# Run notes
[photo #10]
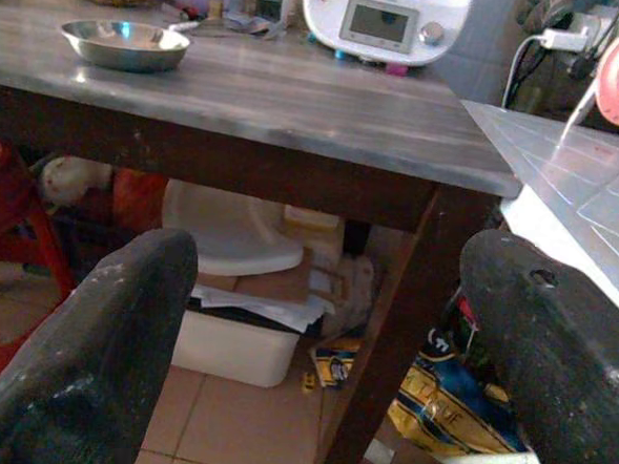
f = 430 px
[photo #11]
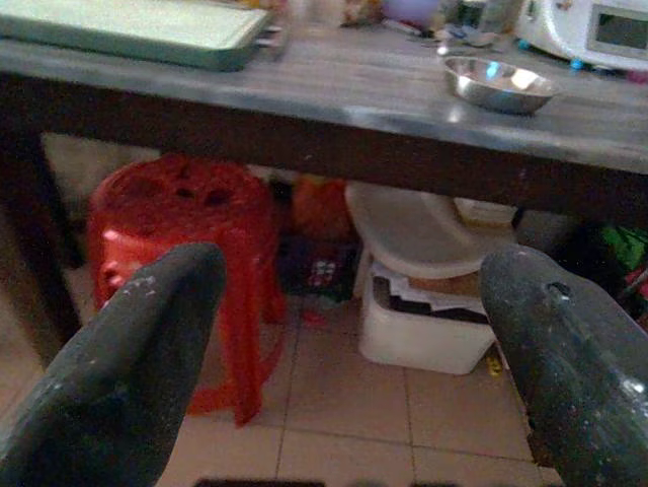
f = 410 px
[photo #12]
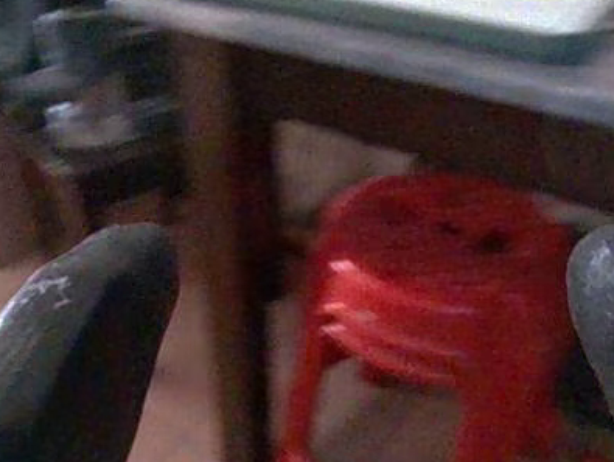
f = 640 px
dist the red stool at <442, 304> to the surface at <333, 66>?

It's about 25.8 centimeters.

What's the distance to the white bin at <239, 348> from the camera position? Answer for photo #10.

It's roughly 90.9 centimeters from the lens.

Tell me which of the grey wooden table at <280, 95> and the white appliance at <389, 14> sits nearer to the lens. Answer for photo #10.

It's the grey wooden table.

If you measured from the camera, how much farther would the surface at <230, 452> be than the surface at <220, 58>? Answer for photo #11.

41.8 centimeters.

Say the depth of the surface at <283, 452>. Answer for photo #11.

83.6 centimeters, roughly.

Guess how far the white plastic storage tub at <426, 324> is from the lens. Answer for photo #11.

93.6 centimeters from the camera.

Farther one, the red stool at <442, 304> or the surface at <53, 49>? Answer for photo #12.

The surface at <53, 49> is deeper.

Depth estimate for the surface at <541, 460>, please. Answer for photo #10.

Around 7.1 centimeters.

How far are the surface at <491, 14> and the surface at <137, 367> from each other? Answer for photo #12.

About 43.5 centimeters, straight-line.

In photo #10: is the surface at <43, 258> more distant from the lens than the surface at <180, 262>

Yep.

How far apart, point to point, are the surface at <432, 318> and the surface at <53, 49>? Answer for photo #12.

My estimate is 63.6 centimeters.

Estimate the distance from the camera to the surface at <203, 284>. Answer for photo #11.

The depth is 8.5 centimeters.

